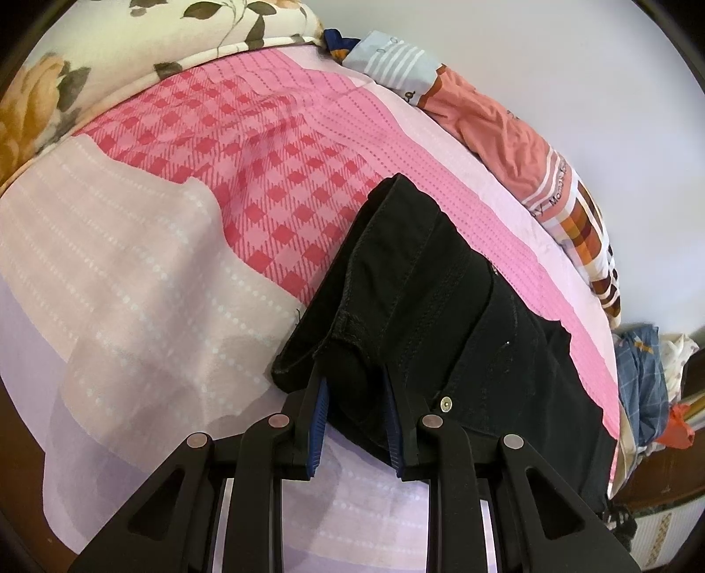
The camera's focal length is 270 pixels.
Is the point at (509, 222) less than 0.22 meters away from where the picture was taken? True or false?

False.

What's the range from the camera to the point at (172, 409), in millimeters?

98 millimeters.

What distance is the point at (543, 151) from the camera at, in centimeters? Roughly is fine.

39 centimeters.

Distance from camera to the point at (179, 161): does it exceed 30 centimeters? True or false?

False.

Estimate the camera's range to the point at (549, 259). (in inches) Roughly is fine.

16 inches.

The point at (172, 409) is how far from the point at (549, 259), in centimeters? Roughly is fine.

56 centimeters.

